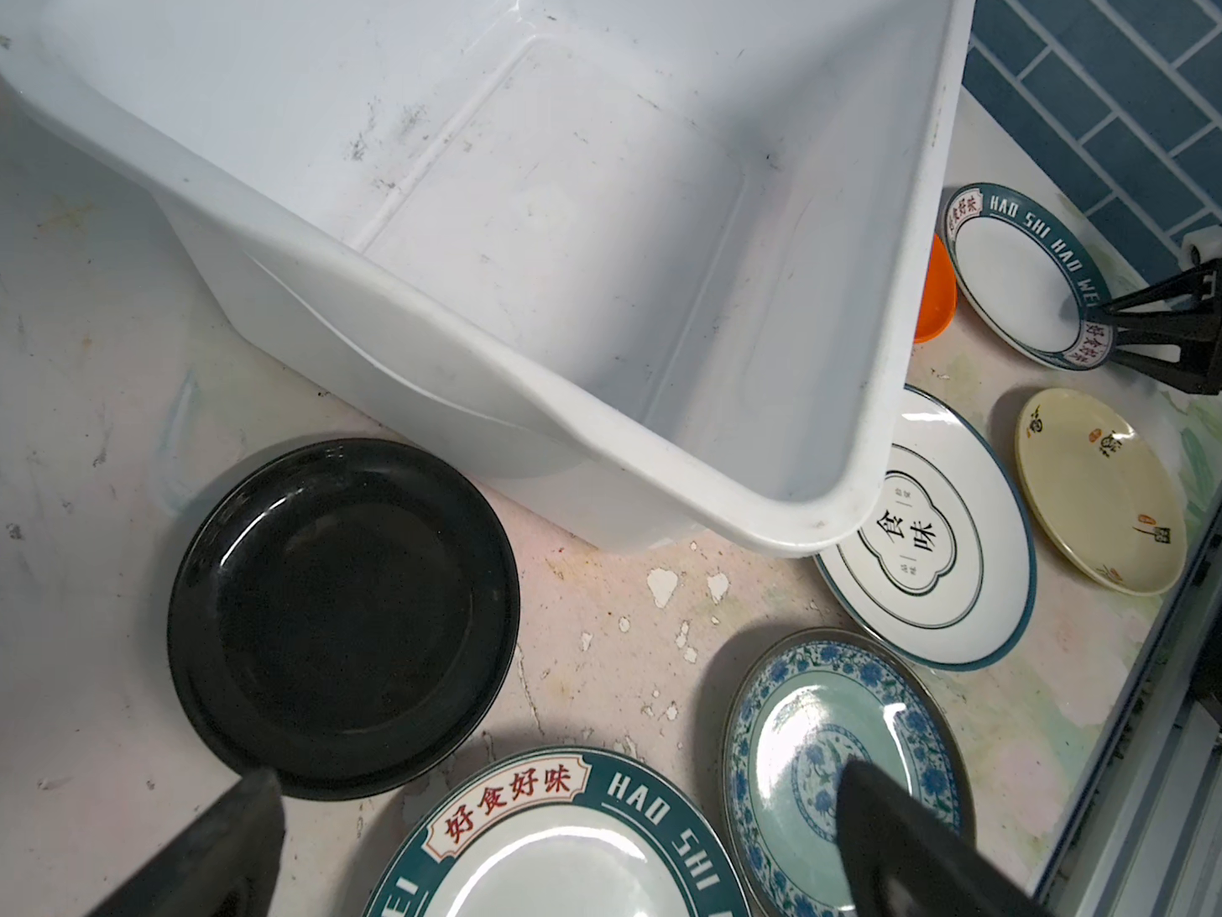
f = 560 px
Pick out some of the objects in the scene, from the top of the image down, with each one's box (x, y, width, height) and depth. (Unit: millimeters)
- white plate with blue rim: [943, 183, 172, 187], 508 mm
- orange plastic object: [914, 235, 43, 109], 436 mm
- white plate with blue rim: [817, 386, 219, 284], 371 mm
- beige plate: [1016, 388, 172, 207], 434 mm
- black plate: [167, 439, 353, 361], 261 mm

